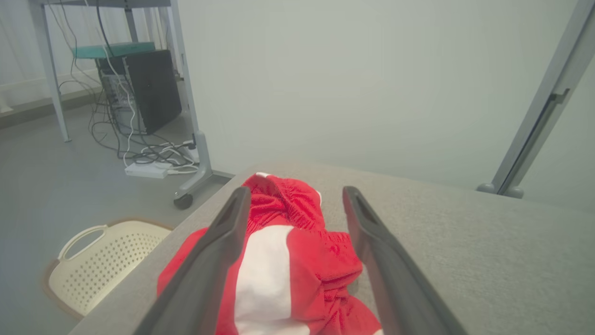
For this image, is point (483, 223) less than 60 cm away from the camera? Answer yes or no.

yes

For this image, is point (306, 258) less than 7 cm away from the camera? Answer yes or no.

no

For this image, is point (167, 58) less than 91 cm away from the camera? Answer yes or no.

no

